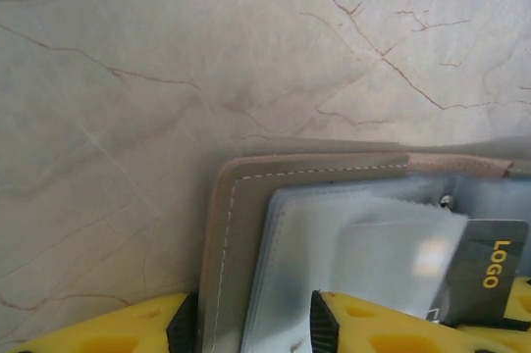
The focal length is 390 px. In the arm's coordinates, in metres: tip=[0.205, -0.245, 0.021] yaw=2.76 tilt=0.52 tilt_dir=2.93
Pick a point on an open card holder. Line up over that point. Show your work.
Open card holder: pixel (238, 225)
Spot straight below the gripper: (248, 305)
Offset right in the picture ~ -0.001 m
Offset up in the picture ~ 0.022 m
Picture right, in the arm's axes = (cos(yaw), sin(yaw)) = (cos(2.76), sin(2.76)) = (-0.928, 0.372)
Picture up, in the arm's axes = (-sin(yaw), cos(yaw)) = (-0.372, -0.928)
Move = offset right * picture right + offset up * picture up = -0.001 * (-0.928, 0.372) + 0.022 * (-0.372, -0.928) = (-0.007, -0.021) m
Goal = tip + move = (0.205, -0.245) + (-0.007, -0.021) = (0.198, -0.266) m
Length of the move = sqrt((-0.007)**2 + (-0.021)**2) = 0.022 m
Lined up already (within 0.02 m)? 0.022 >= 0.02, so no
